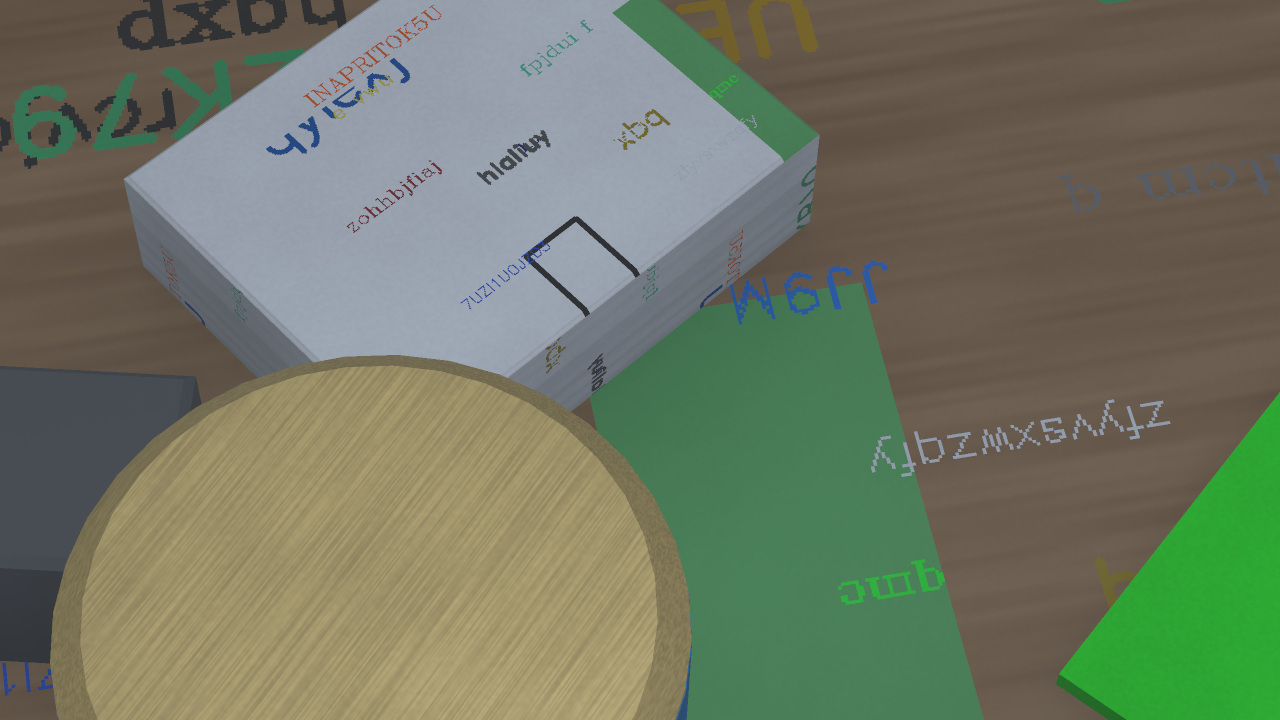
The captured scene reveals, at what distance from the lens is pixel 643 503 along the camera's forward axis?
34.8cm

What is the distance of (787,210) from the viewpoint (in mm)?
489

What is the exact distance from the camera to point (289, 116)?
1.566 ft

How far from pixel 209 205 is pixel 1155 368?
0.514 feet

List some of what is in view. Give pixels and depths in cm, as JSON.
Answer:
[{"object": "box", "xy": [478, 191], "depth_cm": 47.0}]

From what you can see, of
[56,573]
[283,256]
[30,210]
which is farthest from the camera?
[30,210]

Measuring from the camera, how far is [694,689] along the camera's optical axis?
0.454 meters

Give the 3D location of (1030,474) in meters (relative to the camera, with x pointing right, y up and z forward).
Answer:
(0.063, -0.018, 0.475)

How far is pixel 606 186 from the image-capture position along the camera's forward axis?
18.54 inches

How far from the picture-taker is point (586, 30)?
488mm

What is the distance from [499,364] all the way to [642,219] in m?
0.035

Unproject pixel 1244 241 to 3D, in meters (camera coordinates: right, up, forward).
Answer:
(0.103, 0.020, 0.500)

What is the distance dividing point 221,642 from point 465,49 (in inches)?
6.79

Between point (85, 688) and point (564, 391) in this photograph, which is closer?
point (85, 688)

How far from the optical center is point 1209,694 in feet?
1.480

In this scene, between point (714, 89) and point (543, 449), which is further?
point (714, 89)

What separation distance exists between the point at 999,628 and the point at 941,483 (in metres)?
0.027

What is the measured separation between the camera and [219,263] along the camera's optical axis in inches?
18.19
